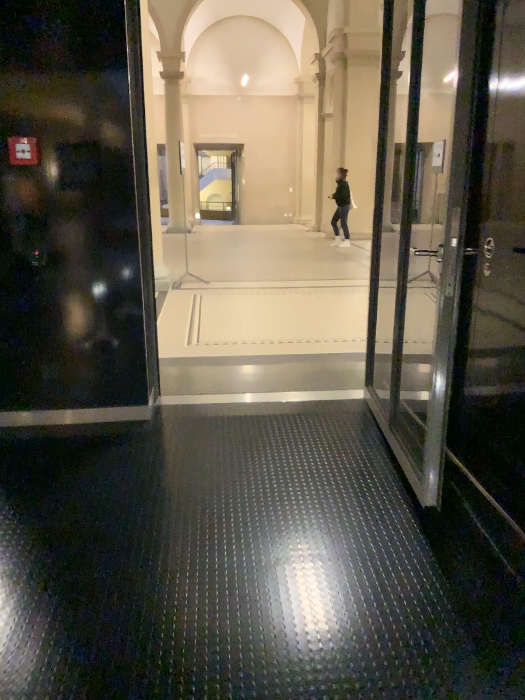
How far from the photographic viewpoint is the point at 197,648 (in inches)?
71.7

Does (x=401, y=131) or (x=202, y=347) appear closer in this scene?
(x=401, y=131)

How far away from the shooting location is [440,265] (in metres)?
2.16

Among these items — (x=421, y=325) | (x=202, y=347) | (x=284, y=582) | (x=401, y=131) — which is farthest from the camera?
(x=202, y=347)

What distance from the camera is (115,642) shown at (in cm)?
185

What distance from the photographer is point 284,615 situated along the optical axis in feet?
6.40

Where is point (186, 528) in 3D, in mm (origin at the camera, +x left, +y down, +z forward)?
(311, 764, 2408)

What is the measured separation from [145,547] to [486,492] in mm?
1387

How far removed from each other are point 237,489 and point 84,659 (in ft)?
3.39

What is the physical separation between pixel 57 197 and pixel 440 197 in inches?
75.3

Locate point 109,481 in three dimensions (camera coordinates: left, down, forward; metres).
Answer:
(0.71, 0.65, 2.75)

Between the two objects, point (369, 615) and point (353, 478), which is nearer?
point (369, 615)

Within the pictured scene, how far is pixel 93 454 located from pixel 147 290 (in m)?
1.03

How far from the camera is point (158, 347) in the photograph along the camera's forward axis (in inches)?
183

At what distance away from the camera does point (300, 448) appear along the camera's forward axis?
3066 millimetres

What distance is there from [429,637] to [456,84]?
1.82 m

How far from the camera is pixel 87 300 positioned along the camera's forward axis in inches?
123

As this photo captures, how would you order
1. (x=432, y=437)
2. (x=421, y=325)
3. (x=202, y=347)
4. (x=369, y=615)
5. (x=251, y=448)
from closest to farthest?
(x=369, y=615), (x=432, y=437), (x=421, y=325), (x=251, y=448), (x=202, y=347)

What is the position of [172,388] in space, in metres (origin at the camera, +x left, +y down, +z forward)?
(0.59, 0.31, 3.89)

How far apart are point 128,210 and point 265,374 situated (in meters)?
1.57

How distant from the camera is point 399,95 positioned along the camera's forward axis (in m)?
2.60

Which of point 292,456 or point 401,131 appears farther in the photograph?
point 292,456

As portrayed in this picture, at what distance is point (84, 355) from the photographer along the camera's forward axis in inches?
126
